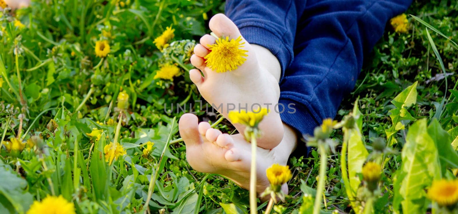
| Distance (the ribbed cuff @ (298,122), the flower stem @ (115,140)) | 21.6 cm |
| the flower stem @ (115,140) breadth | 0.4 cm |
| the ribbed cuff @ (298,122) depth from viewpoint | 60.6 cm |
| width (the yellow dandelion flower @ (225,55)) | 4.1 cm |
